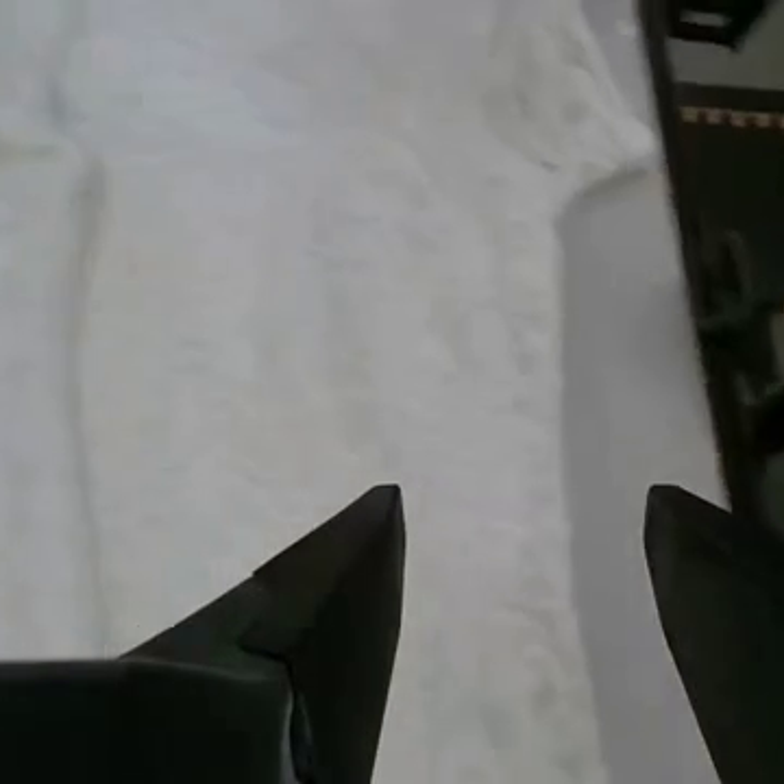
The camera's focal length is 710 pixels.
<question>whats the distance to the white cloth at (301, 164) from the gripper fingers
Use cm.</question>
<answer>Approximately 33.9 centimeters.</answer>
